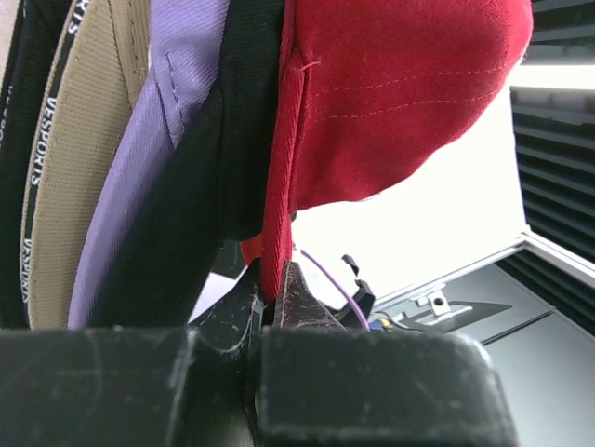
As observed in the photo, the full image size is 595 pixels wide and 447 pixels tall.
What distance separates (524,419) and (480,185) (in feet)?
8.10

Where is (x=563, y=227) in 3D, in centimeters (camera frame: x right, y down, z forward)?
(213.2, 0.4, 281.6)

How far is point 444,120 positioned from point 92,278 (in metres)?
0.12

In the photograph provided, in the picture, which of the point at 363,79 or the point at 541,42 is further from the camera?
the point at 541,42

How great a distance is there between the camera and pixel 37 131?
3.33 inches

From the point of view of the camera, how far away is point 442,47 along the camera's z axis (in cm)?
10.6

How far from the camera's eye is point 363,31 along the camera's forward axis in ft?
0.33

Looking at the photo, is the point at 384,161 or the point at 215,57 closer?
the point at 215,57

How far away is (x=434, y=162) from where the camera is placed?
2.851ft

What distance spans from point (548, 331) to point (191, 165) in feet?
12.52

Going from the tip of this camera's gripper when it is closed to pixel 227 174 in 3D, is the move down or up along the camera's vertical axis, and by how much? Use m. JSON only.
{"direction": "up", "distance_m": 0.032}

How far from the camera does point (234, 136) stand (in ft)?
0.33

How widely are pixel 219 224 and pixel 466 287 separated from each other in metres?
4.23

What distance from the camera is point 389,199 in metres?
0.88

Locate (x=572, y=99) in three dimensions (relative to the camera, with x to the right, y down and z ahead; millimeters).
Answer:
(1862, -844, 2387)

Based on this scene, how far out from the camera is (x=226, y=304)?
0.10 m

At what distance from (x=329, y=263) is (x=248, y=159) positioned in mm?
451

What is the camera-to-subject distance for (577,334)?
2946 millimetres

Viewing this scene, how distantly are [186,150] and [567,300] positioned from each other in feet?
12.73

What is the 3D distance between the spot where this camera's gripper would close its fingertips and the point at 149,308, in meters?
0.05

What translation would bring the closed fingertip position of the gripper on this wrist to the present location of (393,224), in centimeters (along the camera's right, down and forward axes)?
(26.1, -2.2, 75.7)

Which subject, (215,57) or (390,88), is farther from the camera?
(390,88)

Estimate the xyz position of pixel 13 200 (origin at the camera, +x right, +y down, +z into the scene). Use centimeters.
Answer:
(-7.1, -0.7, 9.3)

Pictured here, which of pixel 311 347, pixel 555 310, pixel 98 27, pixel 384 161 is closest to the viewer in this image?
pixel 311 347

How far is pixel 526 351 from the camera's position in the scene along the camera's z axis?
2.97 meters

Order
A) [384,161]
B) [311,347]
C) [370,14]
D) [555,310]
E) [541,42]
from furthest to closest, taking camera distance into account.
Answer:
[555,310] → [541,42] → [384,161] → [370,14] → [311,347]

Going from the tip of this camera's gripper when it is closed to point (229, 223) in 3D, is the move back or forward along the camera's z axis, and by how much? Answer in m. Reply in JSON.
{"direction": "back", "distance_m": 0.028}
